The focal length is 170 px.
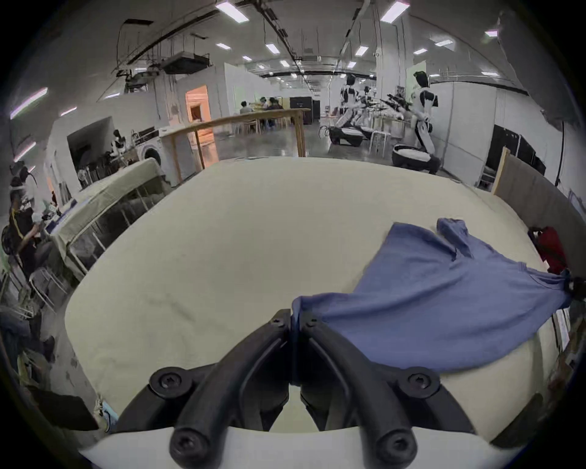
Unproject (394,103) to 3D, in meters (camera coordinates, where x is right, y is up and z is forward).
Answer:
(1.425, 1.848, 1.709)

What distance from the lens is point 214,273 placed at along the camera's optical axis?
309mm

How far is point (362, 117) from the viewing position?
367.6 centimetres

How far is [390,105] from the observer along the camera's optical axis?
179.8 centimetres

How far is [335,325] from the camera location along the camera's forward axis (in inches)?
7.74

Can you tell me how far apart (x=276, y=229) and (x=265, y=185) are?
11.12 inches

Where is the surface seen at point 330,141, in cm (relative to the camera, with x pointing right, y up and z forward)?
(79.9, 204.0, 337.4)

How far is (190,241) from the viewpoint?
39.1 centimetres

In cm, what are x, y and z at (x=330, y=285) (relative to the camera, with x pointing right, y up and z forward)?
(6.3, -8.4, 28.1)

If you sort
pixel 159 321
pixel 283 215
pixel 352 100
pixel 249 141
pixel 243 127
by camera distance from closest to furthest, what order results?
pixel 159 321 → pixel 283 215 → pixel 352 100 → pixel 249 141 → pixel 243 127

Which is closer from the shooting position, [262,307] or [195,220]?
[262,307]

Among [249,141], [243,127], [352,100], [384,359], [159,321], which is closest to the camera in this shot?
[384,359]

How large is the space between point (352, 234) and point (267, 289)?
223mm

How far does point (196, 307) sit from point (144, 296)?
14.0 centimetres

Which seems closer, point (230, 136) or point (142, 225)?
point (142, 225)

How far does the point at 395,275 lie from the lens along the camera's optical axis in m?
0.263

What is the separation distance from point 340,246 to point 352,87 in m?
3.672

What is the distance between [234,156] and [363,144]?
9.142 ft

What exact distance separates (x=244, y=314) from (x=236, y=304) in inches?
0.93

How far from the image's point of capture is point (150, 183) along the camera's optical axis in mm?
1299

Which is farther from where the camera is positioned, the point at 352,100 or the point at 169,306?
the point at 352,100

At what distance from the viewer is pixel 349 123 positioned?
307.3cm

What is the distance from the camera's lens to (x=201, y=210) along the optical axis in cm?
51.1
